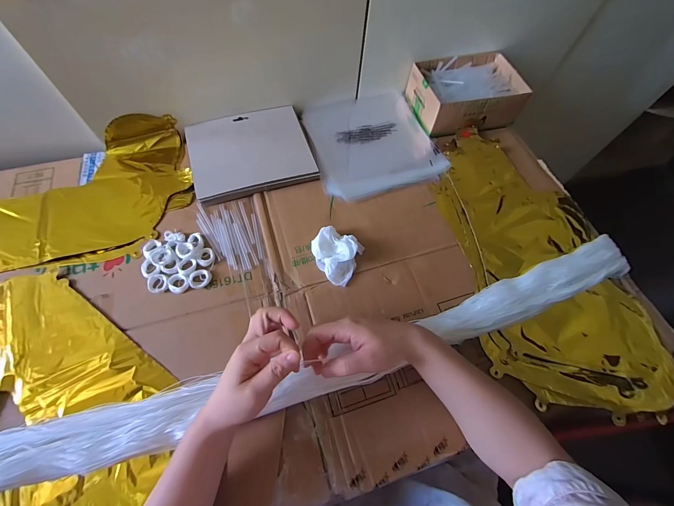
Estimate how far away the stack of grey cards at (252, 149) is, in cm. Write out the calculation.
Edges: (191, 170), (308, 142)
Actual size ≈ 20.4 cm
Apparent size = √((308 − 191)² + (170 − 142)²) = 120 px
Focal length ≈ 310 px
Depth = focal length × actual size ÷ apparent size = 310 × 20.4 ÷ 120 = 52.7 cm
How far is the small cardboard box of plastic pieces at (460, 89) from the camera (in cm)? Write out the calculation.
Edges: (408, 105), (530, 87)
Actual size ≈ 23.1 cm
Apparent size = √((530 − 408)² + (105 − 87)²) = 123 px
Depth = focal length × actual size ÷ apparent size = 310 × 23.1 ÷ 123 = 58.2 cm
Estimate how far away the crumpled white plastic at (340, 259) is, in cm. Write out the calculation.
Edges: (354, 236), (332, 284)
Actual size ≈ 7.4 cm
Apparent size = √((354 − 332)² + (284 − 236)²) = 53 px
Depth = focal length × actual size ÷ apparent size = 310 × 7.4 ÷ 53 = 43.3 cm
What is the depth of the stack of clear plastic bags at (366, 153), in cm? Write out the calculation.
Edges: (325, 191), (446, 157)
Actual size ≈ 22.6 cm
Apparent size = √((446 − 325)² + (191 − 157)²) = 126 px
Depth = focal length × actual size ÷ apparent size = 310 × 22.6 ÷ 126 = 55.6 cm
